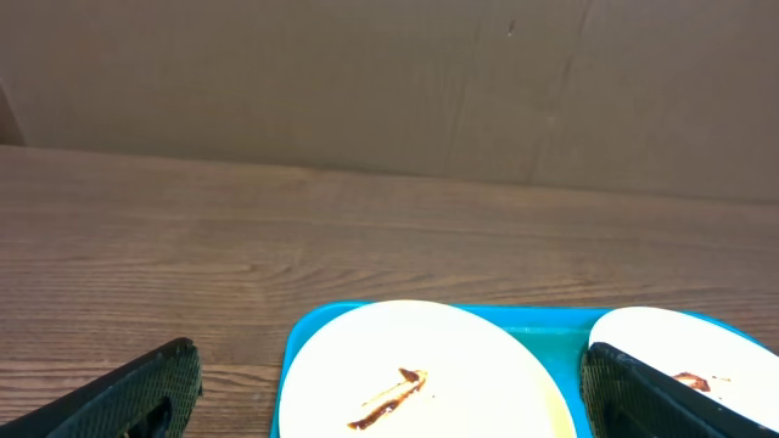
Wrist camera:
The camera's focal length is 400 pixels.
Query: How far to the left or right of where the gripper is pointing is the yellow-green plate @ [419, 377]?
Result: Right: 0.8 in.
Query: Looking down the gripper's axis, how far ahead of the tips is the yellow-green plate @ [419, 377]?
Result: Roughly 5.4 in.
